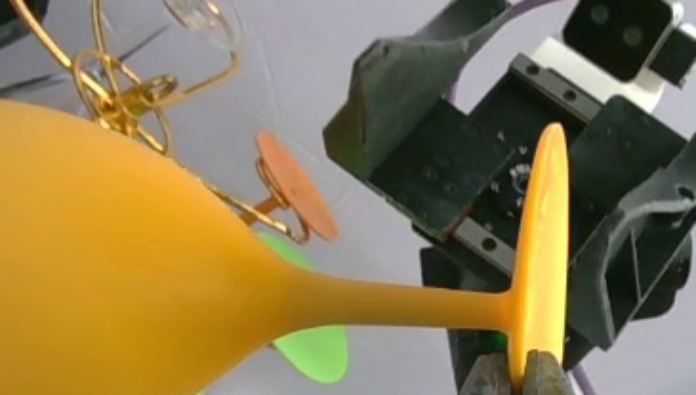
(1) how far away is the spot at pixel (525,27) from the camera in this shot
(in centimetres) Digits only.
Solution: 73.5
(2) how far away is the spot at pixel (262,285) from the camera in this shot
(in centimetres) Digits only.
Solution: 17.4
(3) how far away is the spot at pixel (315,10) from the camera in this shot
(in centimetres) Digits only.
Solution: 77.2
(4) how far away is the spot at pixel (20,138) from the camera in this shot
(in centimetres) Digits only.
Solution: 17.7
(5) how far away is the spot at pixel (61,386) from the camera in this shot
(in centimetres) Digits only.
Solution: 16.4
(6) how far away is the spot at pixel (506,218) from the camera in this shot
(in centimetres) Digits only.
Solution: 34.6
